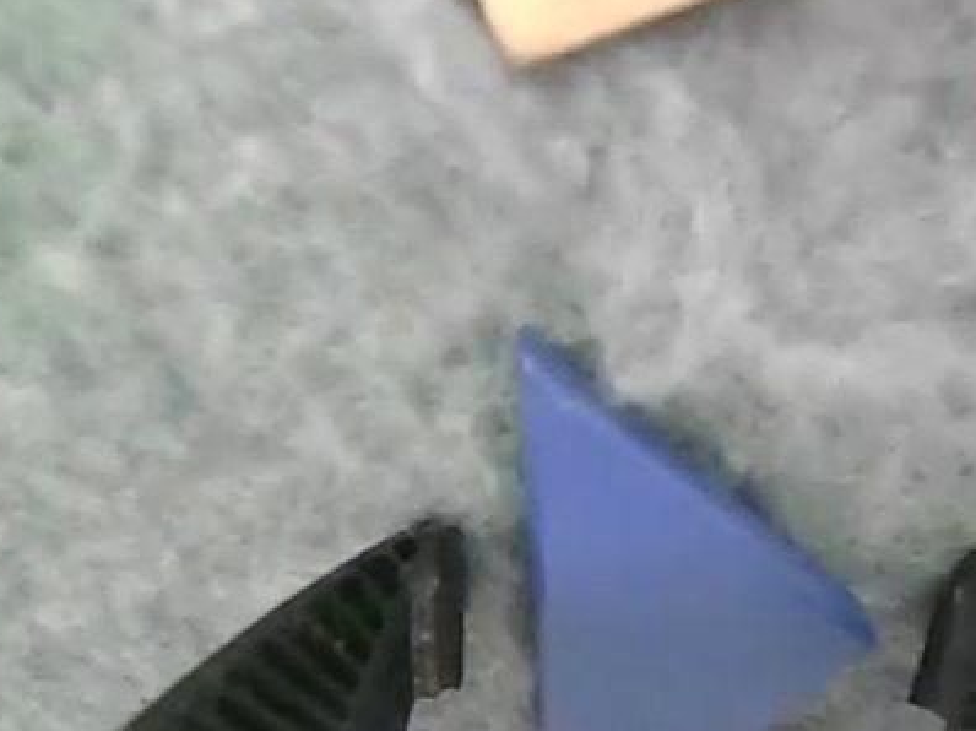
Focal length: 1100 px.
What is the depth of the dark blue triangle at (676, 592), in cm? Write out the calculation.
Physical span ≈ 3.0 cm
Edge pixels: (531, 604), (839, 580)
Span in pixels = sqrt((839 - 531)^2 + (604 - 580)^2) = 309 px
Distance from the camera = focal length * physical span / span in pixels = 1100 * 3.0 / 309 = 10.7 cm
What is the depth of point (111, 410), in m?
0.108
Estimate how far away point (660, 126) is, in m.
0.094
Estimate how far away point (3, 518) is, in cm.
11.5
